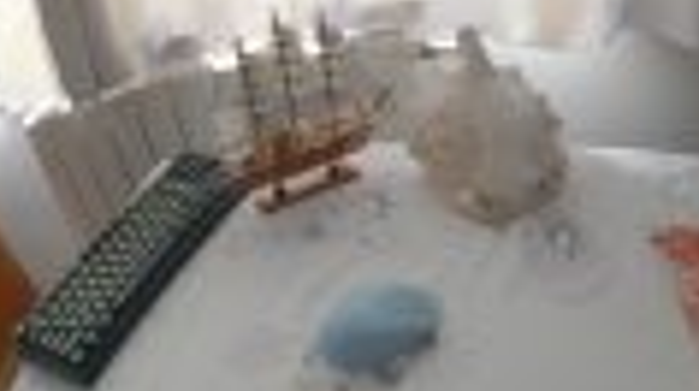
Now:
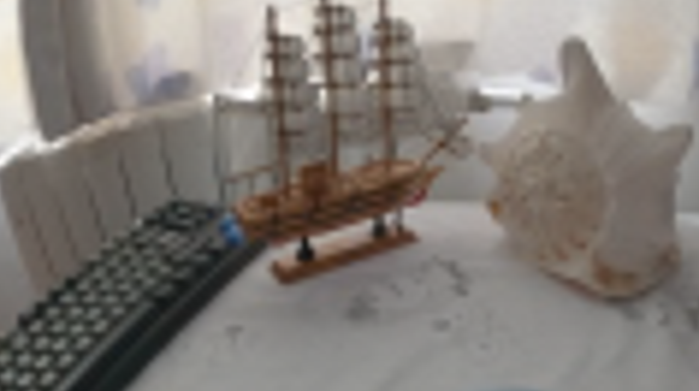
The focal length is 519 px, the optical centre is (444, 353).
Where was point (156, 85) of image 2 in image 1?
[163, 48]
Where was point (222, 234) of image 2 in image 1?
[221, 180]
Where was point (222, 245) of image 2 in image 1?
[221, 190]
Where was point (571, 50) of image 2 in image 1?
[463, 36]
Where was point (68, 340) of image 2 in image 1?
[120, 266]
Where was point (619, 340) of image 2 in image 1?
[484, 250]
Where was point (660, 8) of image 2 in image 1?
out of view
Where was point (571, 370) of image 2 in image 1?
[443, 271]
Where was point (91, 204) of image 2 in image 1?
[114, 148]
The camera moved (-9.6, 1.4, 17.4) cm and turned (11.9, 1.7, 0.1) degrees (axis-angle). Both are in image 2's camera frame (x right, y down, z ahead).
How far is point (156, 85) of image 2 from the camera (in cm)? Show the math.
In image 1: (163, 48)
Lens distortion: too large to triangulate
Depth by eye ~ 61.6 cm
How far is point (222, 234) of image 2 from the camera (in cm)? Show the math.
In image 1: (221, 180)
Lens distortion: too large to triangulate
Depth by eye ~ 40.9 cm
